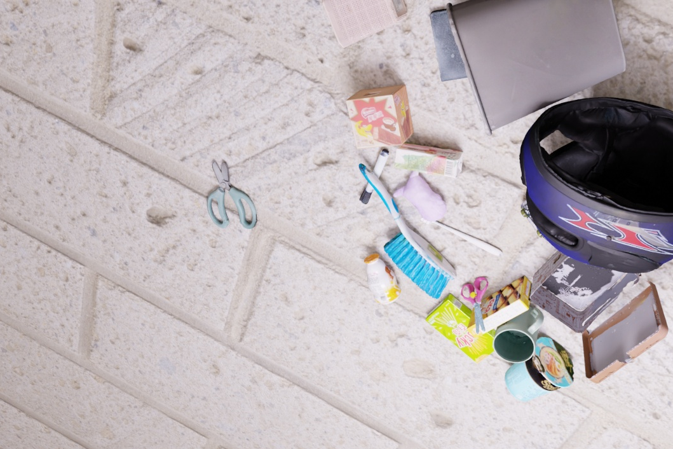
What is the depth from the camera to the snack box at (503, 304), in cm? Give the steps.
Edges: (468, 326), (530, 289)
Real size across the line of sight ~ 14.7 cm
Size in pixels = sqrt((530 - 468)**2 + (326 - 289)**2) = 72 px
Focal length ~ 580 px
Depth = focal length * real size / size in pixels = 580 * 14.7 / 72 = 118.4 cm
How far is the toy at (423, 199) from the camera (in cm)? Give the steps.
Edges: (405, 183), (444, 217)
Real size across the line of sight ~ 10.1 cm
Size in pixels = sqrt((444 - 405)**2 + (217 - 183)**2) = 52 px
Depth = focal length * real size / size in pixels = 580 * 10.1 / 52 = 112.7 cm
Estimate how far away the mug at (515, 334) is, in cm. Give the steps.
Edges: (531, 304), (513, 363)
Real size across the line of sight ~ 12.5 cm
Size in pixels = sqrt((531 - 513)**2 + (363 - 304)**2) = 62 px
Depth = focal length * real size / size in pixels = 580 * 12.5 / 62 = 116.9 cm
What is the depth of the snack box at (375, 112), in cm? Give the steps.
Edges: (351, 122), (410, 112)
Real size across the line of sight ~ 11.2 cm
Size in pixels = sqrt((410 - 351)**2 + (122 - 112)**2) = 60 px
Depth = focal length * real size / size in pixels = 580 * 11.2 / 60 = 108.3 cm
